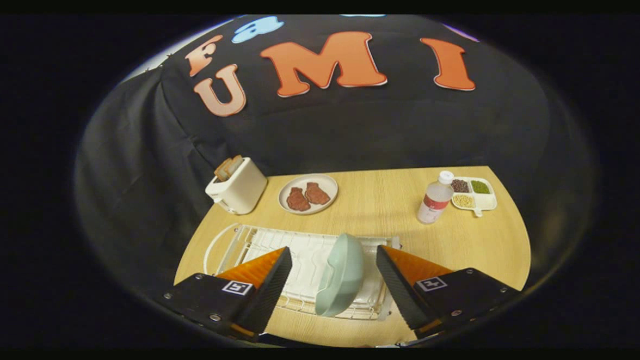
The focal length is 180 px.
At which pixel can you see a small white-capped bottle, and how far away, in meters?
[435,198], 0.297 meters

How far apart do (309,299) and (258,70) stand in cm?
72.6

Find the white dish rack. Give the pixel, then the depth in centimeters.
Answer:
(277, 243), 43.8 centimeters

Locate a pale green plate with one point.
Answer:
(340, 274)

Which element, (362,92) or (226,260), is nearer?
(226,260)

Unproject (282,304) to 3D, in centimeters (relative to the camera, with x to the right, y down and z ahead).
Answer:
(-9.0, 32.4, 30.7)

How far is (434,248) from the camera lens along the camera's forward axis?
319 mm

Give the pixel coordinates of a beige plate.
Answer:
(308,194)

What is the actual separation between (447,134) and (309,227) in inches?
20.89

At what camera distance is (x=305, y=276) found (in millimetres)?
350

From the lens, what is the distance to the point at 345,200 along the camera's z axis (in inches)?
19.95

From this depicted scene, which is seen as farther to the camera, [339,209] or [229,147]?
[229,147]

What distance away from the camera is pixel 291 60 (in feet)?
1.300

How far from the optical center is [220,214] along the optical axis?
596mm

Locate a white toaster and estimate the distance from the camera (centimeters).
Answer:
(238, 185), 51.7 centimeters

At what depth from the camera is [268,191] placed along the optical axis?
0.622 m

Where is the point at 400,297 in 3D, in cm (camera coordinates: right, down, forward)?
(4.7, 8.0, 7.6)

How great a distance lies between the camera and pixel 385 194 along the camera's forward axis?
480 mm

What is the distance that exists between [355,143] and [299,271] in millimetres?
465

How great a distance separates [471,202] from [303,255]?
0.471 meters

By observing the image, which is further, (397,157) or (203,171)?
(203,171)

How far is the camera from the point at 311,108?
0.513m
